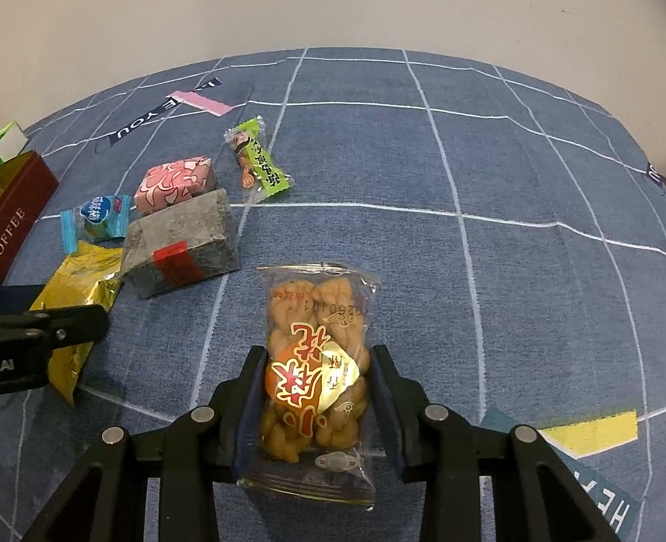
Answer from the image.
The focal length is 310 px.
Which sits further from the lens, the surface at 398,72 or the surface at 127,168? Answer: The surface at 398,72.
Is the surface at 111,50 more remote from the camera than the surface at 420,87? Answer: Yes.
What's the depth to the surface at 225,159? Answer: 203 millimeters.
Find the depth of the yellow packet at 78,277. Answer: 135 millimeters.
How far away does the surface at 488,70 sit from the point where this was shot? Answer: 298 millimeters.
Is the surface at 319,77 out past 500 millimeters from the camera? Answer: No.
